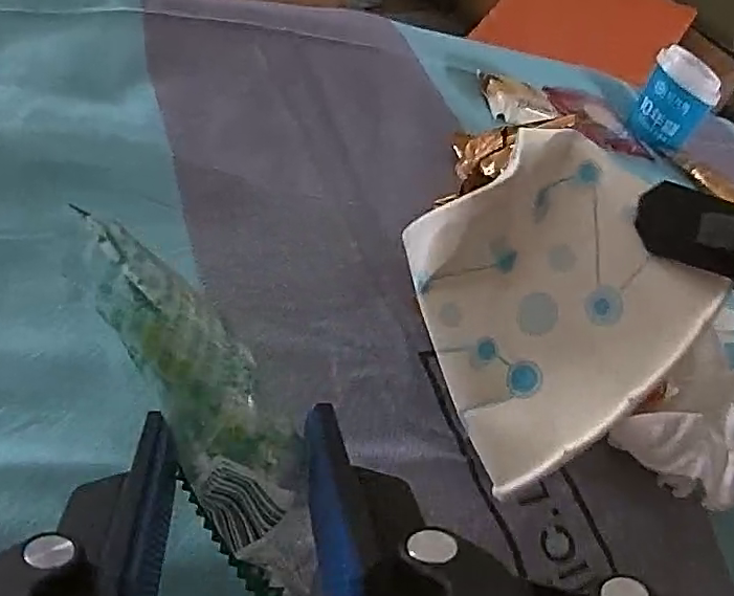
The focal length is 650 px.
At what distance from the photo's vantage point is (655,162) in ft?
1.54

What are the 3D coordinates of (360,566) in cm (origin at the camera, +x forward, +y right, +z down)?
(7.9, 0.0, 3.5)

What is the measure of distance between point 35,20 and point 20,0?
0.02 meters

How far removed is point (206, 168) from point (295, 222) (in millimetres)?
41

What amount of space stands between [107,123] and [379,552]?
0.678 ft

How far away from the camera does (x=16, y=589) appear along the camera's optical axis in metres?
0.06

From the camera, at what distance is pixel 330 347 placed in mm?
204

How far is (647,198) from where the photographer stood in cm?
17.7

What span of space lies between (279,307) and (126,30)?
17.2cm

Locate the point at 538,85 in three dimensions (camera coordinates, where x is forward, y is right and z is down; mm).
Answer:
(466, 137, -159)

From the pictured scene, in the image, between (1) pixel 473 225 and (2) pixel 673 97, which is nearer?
(1) pixel 473 225

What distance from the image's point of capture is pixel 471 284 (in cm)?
18.8

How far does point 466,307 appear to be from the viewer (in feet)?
0.61

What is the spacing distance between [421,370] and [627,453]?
0.09m

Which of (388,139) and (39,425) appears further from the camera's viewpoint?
(388,139)

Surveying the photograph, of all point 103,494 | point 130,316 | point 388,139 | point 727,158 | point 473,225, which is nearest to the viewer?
point 103,494

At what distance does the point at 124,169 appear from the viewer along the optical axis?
0.22 metres

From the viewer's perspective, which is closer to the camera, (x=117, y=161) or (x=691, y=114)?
(x=117, y=161)

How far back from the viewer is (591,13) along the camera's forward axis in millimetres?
1240

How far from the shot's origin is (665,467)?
8.58 inches

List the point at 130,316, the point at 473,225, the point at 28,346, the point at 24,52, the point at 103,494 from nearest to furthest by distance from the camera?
the point at 103,494 < the point at 130,316 < the point at 28,346 < the point at 473,225 < the point at 24,52

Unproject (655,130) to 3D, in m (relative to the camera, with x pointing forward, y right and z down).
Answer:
(0.483, 0.244, -0.131)

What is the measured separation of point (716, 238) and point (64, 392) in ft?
0.60
